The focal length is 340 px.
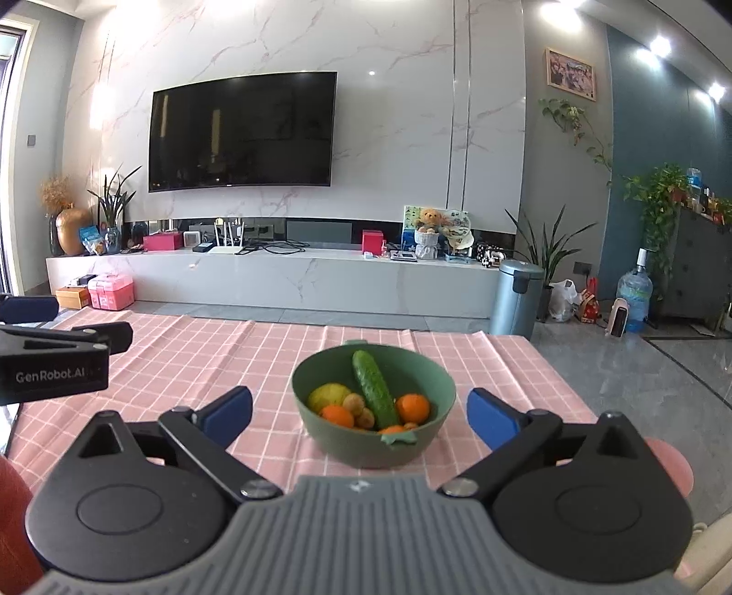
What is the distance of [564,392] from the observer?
51.3 centimetres

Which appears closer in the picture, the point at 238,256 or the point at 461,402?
the point at 461,402

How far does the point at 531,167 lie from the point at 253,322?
1989 millimetres

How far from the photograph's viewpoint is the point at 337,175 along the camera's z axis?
1915 millimetres

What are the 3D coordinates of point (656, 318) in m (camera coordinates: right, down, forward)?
(2.248, 0.076, 1.889)

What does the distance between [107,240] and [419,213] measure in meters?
2.092

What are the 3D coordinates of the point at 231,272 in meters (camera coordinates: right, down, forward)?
(-0.741, -0.207, 1.858)

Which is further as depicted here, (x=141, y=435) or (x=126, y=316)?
(x=126, y=316)

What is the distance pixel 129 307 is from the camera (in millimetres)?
1803

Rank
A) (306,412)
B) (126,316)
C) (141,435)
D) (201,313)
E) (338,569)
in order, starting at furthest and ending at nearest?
(201,313)
(126,316)
(306,412)
(141,435)
(338,569)

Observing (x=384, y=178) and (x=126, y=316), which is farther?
(x=384, y=178)

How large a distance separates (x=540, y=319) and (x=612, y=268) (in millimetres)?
844

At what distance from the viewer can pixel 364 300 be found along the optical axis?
1911 millimetres

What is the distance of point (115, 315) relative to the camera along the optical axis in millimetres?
696

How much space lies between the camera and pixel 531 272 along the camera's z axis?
1.483 metres

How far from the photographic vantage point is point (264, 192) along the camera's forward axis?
1.951 m

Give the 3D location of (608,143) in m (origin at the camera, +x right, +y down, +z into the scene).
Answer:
(1.750, -1.167, 1.743)

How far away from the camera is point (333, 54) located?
64.55 inches

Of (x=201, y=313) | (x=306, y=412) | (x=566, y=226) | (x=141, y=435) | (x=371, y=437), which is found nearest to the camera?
(x=141, y=435)

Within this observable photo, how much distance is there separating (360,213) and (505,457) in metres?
2.024

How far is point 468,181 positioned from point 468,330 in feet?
2.946

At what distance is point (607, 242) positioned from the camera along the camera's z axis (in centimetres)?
199.8

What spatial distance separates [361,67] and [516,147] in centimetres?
106.9
